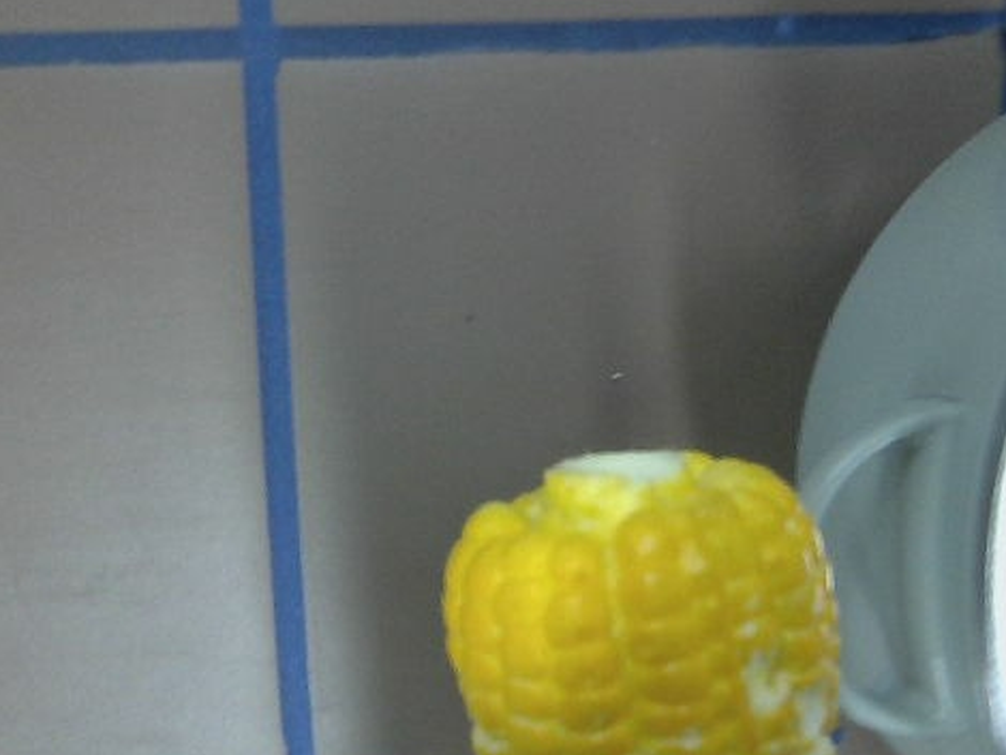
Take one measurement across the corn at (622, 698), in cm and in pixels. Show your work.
Actual size ≈ 4.8 cm
Opposite edges: (463, 698), (837, 698)
Size in pixels = 837 - 463 = 374 px
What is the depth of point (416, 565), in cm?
34.5
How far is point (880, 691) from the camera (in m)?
0.24
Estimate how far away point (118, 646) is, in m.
0.34
